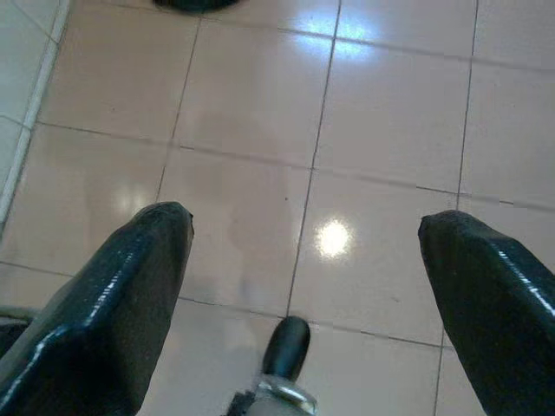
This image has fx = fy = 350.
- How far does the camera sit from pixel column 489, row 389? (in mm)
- 71 millimetres
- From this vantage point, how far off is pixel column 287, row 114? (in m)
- 0.736 metres
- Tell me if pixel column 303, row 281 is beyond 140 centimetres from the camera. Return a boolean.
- false
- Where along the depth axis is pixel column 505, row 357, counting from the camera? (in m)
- 0.066 metres
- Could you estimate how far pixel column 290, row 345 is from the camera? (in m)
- 0.637 metres
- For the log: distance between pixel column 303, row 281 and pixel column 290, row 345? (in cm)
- 11.7 centimetres
